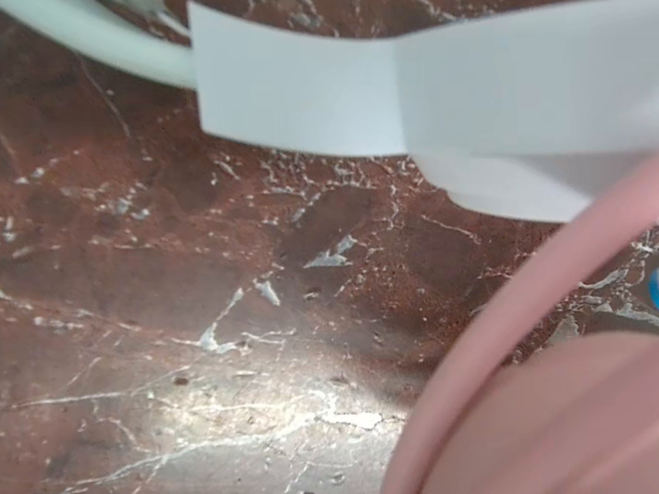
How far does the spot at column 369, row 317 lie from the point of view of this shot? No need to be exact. 7 inches
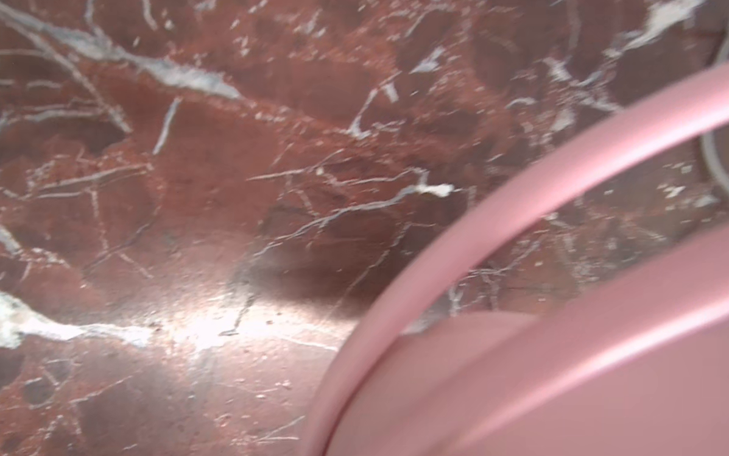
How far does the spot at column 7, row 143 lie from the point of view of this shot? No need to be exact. 5 inches
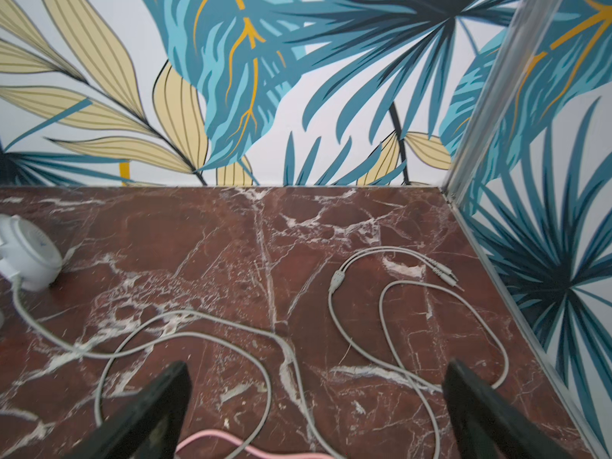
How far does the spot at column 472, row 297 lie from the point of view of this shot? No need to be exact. 14 inches
